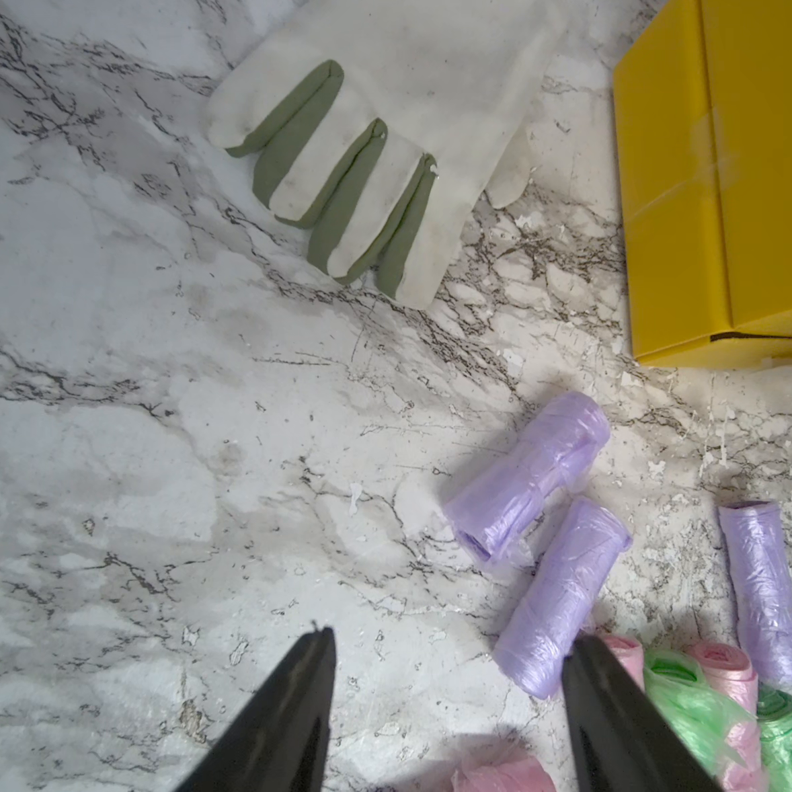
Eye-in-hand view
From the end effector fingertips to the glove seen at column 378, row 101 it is 26.9cm.
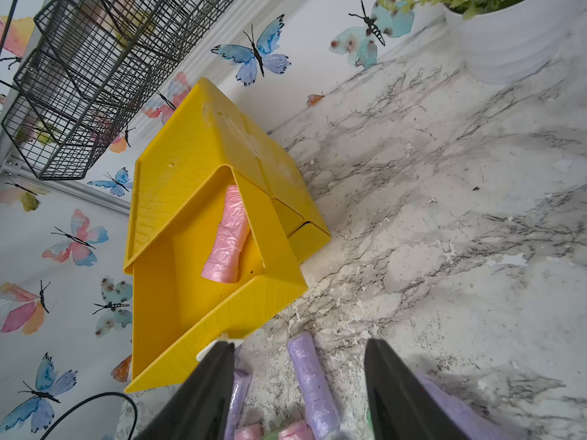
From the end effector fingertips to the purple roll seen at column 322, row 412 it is 26.4cm.
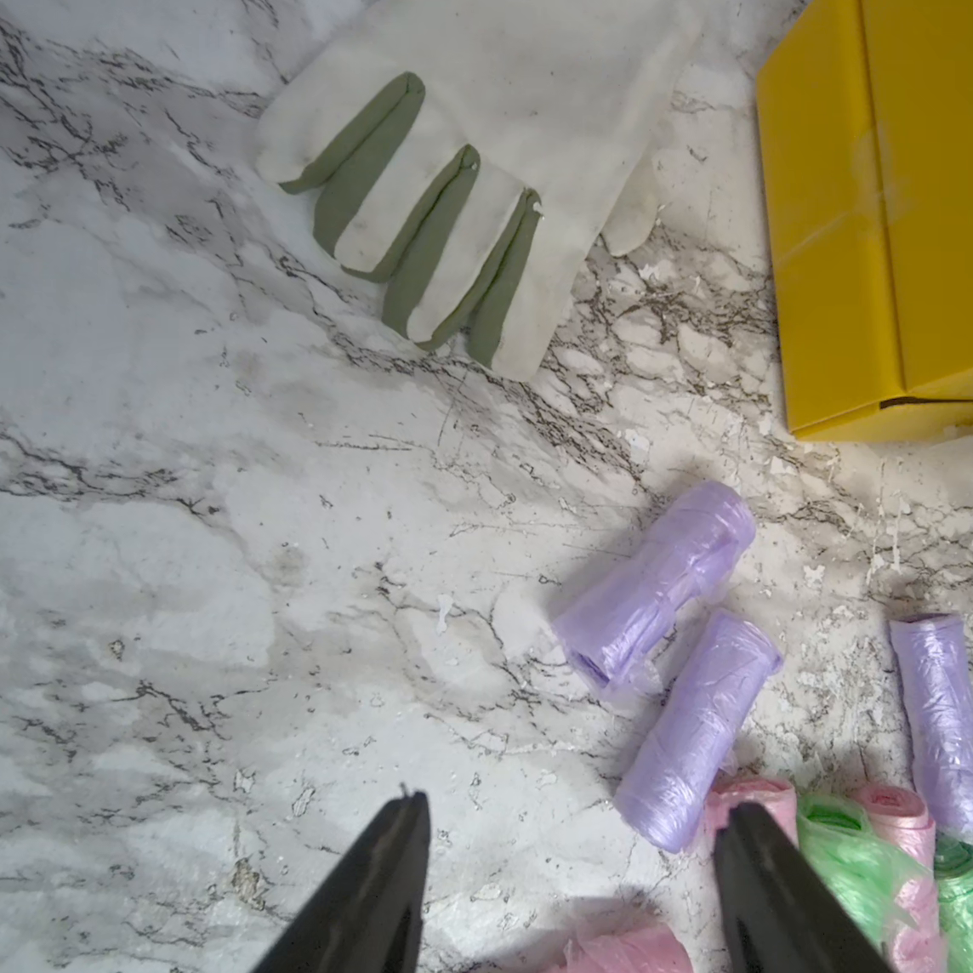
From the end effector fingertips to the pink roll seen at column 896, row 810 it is 26.8cm.
